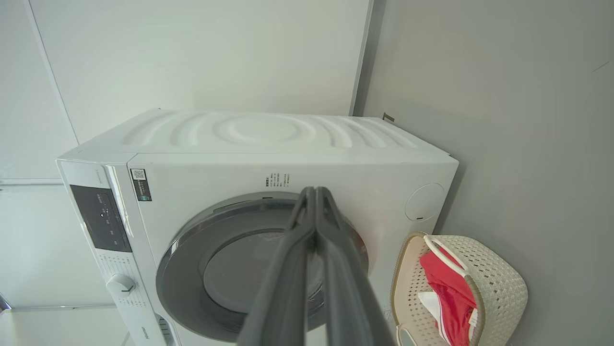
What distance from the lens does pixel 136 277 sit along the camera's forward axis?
0.402 m

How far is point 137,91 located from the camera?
74.9cm
